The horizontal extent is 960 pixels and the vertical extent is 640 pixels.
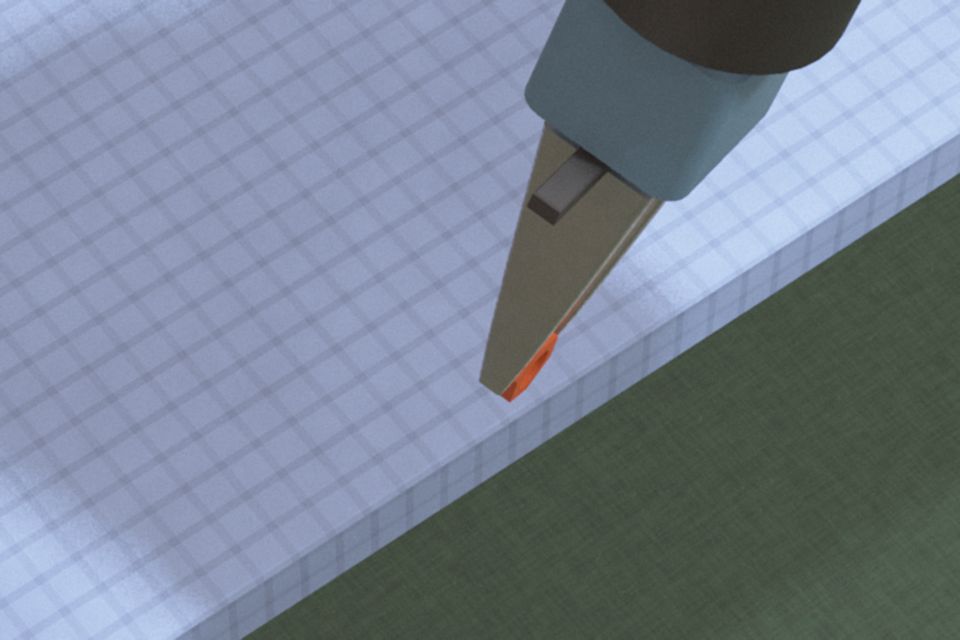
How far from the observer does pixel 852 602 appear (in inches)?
82.33

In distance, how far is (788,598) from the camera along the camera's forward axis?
2.092 meters

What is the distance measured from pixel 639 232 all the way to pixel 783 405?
114.2cm

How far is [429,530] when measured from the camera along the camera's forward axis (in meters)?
2.111

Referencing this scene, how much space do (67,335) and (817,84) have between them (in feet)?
0.852

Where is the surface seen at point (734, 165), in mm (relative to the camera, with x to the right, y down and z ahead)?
(82, -50, 1276)

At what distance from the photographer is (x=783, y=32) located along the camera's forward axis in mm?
916

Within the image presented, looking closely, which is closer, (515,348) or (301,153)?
(515,348)

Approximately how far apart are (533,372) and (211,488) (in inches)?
7.10

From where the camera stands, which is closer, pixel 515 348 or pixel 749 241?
pixel 515 348

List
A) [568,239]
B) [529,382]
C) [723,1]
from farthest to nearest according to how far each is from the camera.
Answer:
1. [529,382]
2. [568,239]
3. [723,1]

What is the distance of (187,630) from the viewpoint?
3.887ft

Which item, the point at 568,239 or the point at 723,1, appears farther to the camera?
the point at 568,239

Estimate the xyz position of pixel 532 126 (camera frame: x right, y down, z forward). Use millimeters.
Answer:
(17, -63, 1284)

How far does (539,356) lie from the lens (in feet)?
3.443

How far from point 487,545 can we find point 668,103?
118.0cm

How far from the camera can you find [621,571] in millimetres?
2099

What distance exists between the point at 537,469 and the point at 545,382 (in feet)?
2.964

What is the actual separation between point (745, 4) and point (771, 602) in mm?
1208

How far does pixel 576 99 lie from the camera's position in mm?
955

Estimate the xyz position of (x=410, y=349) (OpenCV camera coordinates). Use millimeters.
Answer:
(-22, 9, 1237)

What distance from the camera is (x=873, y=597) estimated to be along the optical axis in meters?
2.093

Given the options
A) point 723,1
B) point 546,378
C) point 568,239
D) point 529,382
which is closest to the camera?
point 723,1
